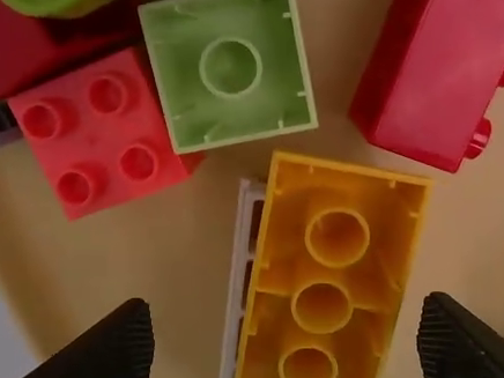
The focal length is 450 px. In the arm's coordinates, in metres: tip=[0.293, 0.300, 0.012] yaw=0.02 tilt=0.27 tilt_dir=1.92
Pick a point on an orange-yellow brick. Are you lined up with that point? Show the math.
Orange-yellow brick: pixel (321, 309)
Going straight down, the gripper lands at: (289, 310)
Gap right in the image ≈ 0.007 m
Gap up in the image ≈ -0.001 m
Image right, in the arm's axes = (cos(yaw), sin(yaw)) = (cos(0.02), sin(0.02)) = (1.000, 0.020)
Image up, in the arm's axes = (-sin(yaw), cos(yaw)) = (-0.020, 1.000)
Move = gap right × image right + gap up × image up = 0.007 × (1.000, 0.020) + (-0.001) × (-0.020, 1.000) = (0.007, -0.001) m
Target = tip + move = (0.293, 0.300) + (0.007, -0.001) = (0.300, 0.299) m
Distance to move = √(0.007² + (-0.001)²) = 0.007 m
Lined up (within 0.02 m)? 0.007 < 0.02, so yes
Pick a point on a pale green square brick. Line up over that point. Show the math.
Pale green square brick: pixel (230, 64)
Going straight down, the gripper lands at: (289, 310)
Gap right in the image ≈ -0.014 m
Gap up in the image ≈ 0.053 m
Image right, in the arm's axes = (cos(yaw), sin(yaw)) = (cos(0.02), sin(0.02)) = (1.000, 0.020)
Image up, in the arm's axes = (-sin(yaw), cos(yaw)) = (-0.020, 1.000)
Move = gap right × image right + gap up × image up = -0.014 × (1.000, 0.020) + 0.053 × (-0.020, 1.000) = (-0.015, 0.053) m
Target = tip + move = (0.293, 0.300) + (-0.015, 0.053) = (0.278, 0.353) m
Distance to move = √((-0.015)² + 0.053²) = 0.055 m
Lined up already (within 0.02 m)? 0.055 ≥ 0.02, so no
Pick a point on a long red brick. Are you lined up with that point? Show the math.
Long red brick: pixel (460, 14)
Going straight down, the gripper lands at: (289, 310)
Gap right in the image ≈ 0.032 m
Gap up in the image ≈ 0.062 m
Image right, in the arm's axes = (cos(yaw), sin(yaw)) = (cos(0.02), sin(0.02)) = (1.000, 0.020)
Image up, in the arm's axes = (-sin(yaw), cos(yaw)) = (-0.020, 1.000)
Move = gap right × image right + gap up × image up = 0.032 × (1.000, 0.020) + 0.062 × (-0.020, 1.000) = (0.031, 0.063) m
Target = tip + move = (0.293, 0.300) + (0.031, 0.063) = (0.324, 0.363) m
Distance to move = √(0.031² + 0.063²) = 0.070 m
Lined up (within 0.02 m)? 0.070 ≥ 0.02, so no
